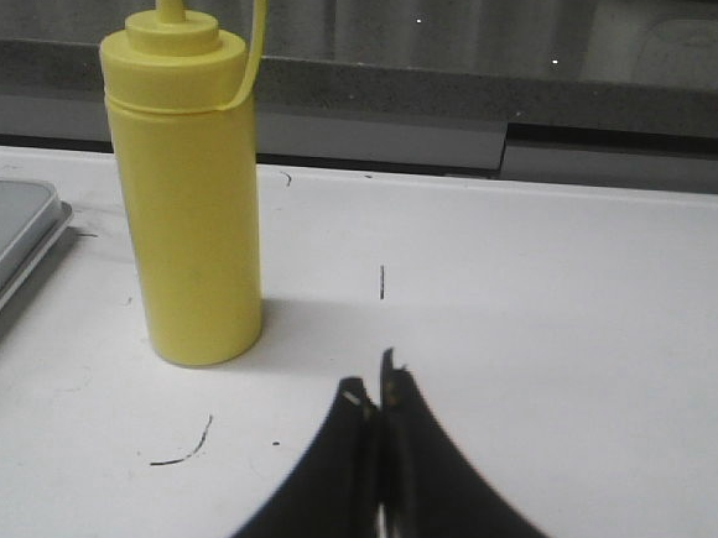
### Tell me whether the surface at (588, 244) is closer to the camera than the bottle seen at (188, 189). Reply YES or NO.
NO

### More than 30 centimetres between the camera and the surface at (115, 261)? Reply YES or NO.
YES

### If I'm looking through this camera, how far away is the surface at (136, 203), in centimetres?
Its depth is about 27.4 centimetres.

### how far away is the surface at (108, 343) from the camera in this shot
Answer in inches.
The depth is 13.4 inches.

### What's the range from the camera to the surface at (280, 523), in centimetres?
6.9 centimetres, roughly.

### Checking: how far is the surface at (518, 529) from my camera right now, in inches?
Roughly 2.6 inches.

